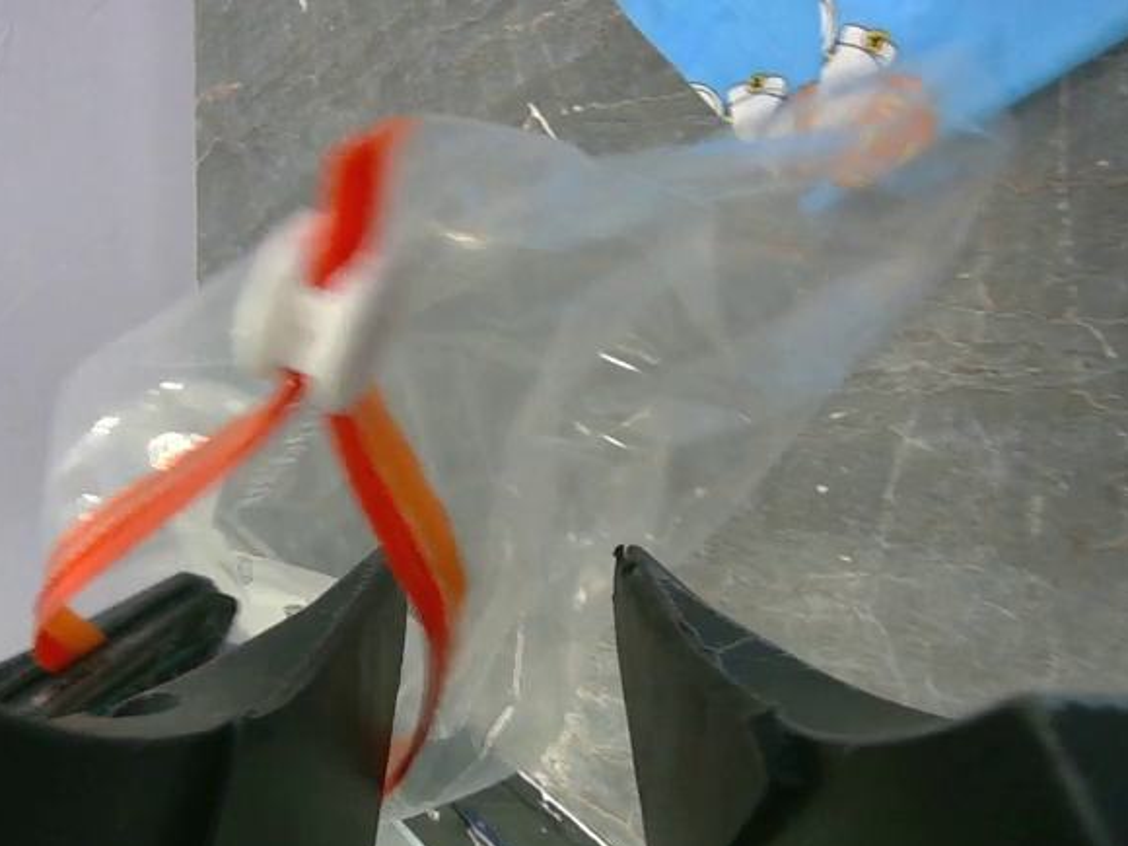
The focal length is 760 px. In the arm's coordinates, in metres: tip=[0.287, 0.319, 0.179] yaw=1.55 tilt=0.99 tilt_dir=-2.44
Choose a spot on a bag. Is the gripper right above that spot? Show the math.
Bag: at (673, 331)
Spot straight below the gripper: (845, 449)
Error right in the picture ≈ -0.064 m
Error up in the picture ≈ 0.039 m
Picture right, in the arm's axes = (cos(yaw), sin(yaw)) = (cos(1.55), sin(1.55)) = (0.021, 1.000)
Picture up, in the arm's axes = (-sin(yaw), cos(yaw)) = (-1.000, 0.021)
Move = error right × picture right + error up × picture up = -0.064 × (0.021, 1.000) + 0.039 × (-1.000, 0.021) = (-0.040, -0.063) m
Goal = tip + move = (0.287, 0.319) + (-0.040, -0.063) = (0.247, 0.256) m
Distance to move = √((-0.040)² + (-0.063)²) = 0.075 m
Lined up (within 0.02 m)? 0.075 ≥ 0.02, so no
